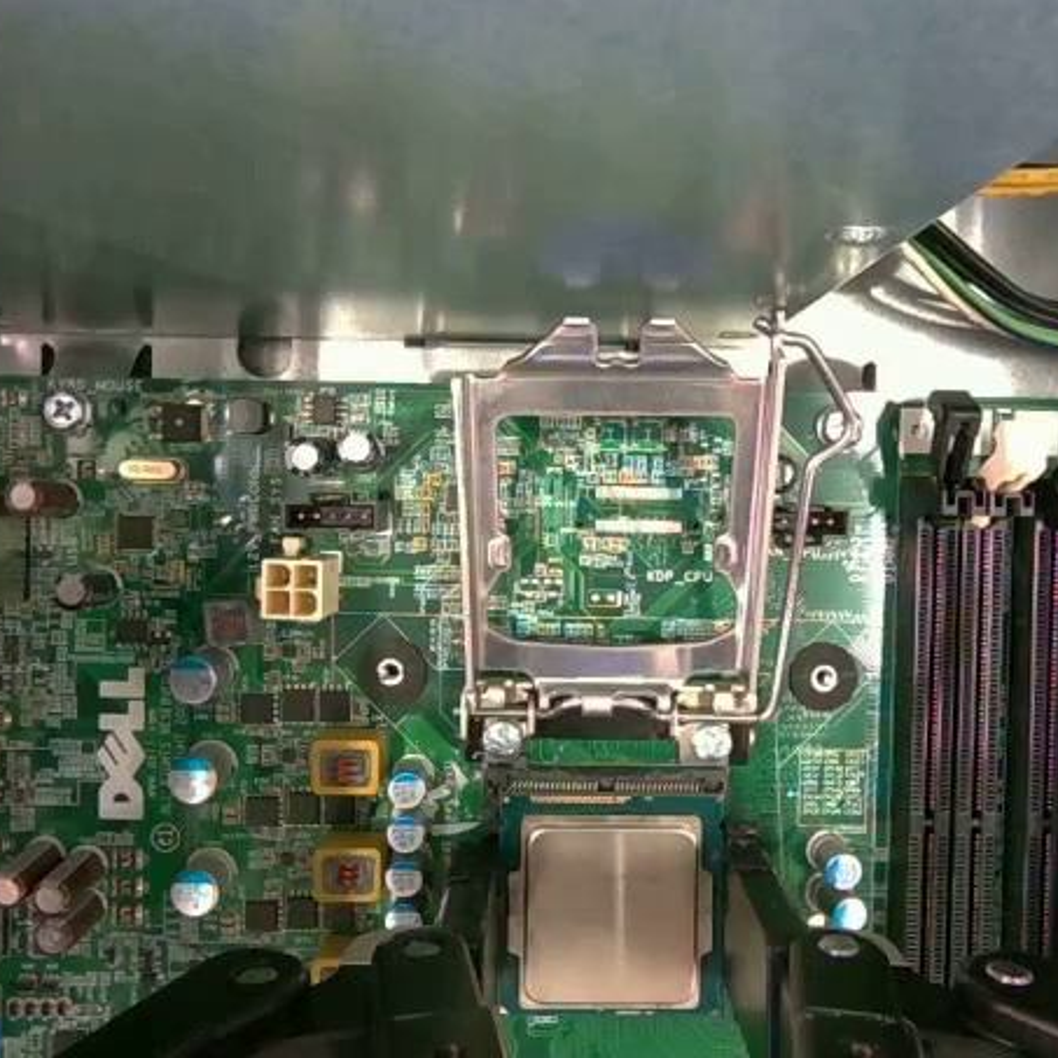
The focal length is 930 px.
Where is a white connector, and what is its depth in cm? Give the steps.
Pixel: (293, 589)
Edge pixels: (298, 557), (298, 622)
Size in the image = 622 - 557 = 65 px
Actual size ≈ 1.0 cm
Distance = focal length * actual size / size in the image = 930 * 1.0 / 65 = 14.3 cm
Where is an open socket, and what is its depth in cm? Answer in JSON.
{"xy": [610, 785], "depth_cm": 15.3}
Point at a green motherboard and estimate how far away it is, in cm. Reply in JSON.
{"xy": [169, 636], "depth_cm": 15.8}
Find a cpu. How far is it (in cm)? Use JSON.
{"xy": [610, 912], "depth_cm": 15.0}
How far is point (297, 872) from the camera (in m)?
0.159
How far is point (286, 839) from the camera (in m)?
0.159
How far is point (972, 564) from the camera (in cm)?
15.7
